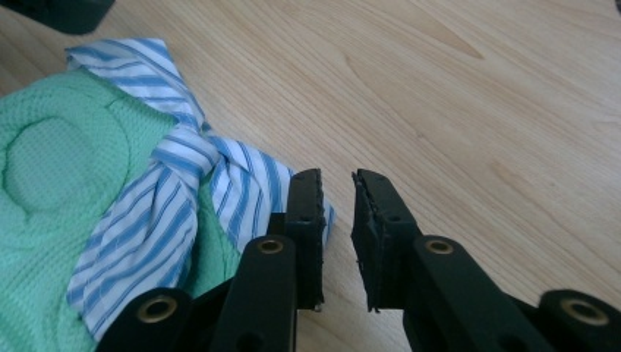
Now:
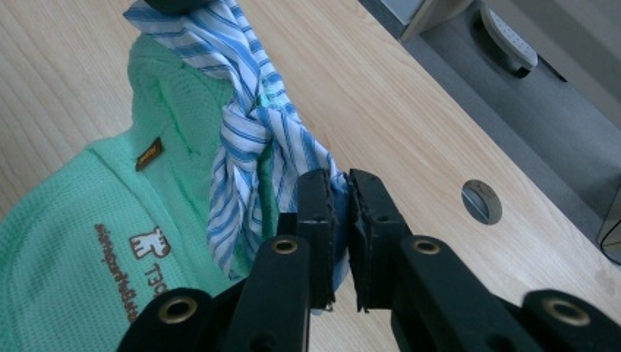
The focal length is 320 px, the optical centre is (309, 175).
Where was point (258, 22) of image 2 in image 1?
out of view
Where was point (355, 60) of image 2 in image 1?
out of view
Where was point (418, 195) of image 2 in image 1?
[539, 27]
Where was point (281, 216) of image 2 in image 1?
on the gripper
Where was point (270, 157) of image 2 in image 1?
moved
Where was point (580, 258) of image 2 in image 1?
out of view
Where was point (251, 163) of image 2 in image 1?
moved
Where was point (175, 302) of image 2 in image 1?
on the gripper
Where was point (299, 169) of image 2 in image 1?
moved
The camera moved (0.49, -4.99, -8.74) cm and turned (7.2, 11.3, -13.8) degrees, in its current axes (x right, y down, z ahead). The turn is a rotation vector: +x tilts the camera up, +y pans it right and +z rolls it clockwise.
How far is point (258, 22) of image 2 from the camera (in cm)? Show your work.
Same point in image 1: out of view, so can't triangulate
Depth by eye ≈ 33.5 cm
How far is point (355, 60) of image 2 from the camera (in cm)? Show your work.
Same point in image 1: out of view, so can't triangulate
Depth by eye ≈ 35.5 cm
